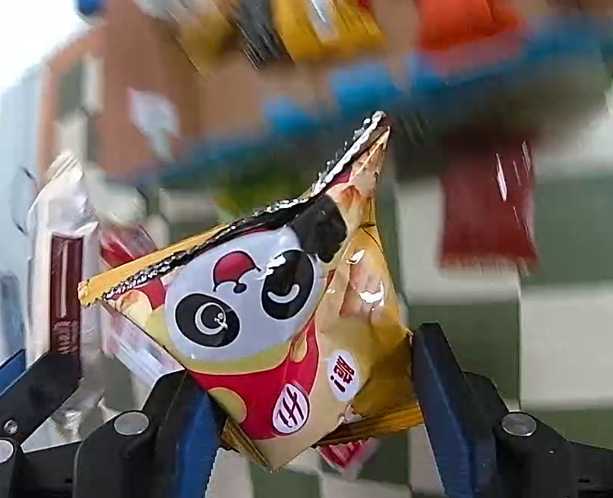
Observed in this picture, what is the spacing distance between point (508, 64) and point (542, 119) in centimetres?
9.7

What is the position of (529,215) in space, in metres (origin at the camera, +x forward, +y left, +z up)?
(0.269, -0.137, 0.019)

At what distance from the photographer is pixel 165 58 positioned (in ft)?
1.081

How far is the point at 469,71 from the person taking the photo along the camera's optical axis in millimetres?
185

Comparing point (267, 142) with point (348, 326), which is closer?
point (348, 326)

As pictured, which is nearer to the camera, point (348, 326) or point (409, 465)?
point (348, 326)

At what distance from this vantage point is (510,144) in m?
0.271

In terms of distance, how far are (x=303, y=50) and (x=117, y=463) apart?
0.293 meters

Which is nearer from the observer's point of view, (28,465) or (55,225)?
(28,465)

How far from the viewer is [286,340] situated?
9.4cm

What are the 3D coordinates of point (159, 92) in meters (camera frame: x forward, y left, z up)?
(0.326, 0.110, 0.114)

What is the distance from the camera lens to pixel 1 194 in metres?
0.689

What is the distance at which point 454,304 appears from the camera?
300mm

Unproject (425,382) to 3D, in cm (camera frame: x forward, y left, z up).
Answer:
(9.6, -2.5, -2.9)

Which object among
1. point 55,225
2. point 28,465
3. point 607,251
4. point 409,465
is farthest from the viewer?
point 409,465

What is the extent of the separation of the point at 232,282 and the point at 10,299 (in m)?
0.747

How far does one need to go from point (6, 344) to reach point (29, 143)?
1.132 feet

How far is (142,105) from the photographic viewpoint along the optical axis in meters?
0.312

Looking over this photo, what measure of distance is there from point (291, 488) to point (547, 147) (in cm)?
34.2

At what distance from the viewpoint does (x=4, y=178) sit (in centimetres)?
68.3

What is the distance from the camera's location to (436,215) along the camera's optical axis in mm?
302

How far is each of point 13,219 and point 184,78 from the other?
50.7 cm

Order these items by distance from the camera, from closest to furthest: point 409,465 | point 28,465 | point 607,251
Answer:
point 28,465 → point 607,251 → point 409,465
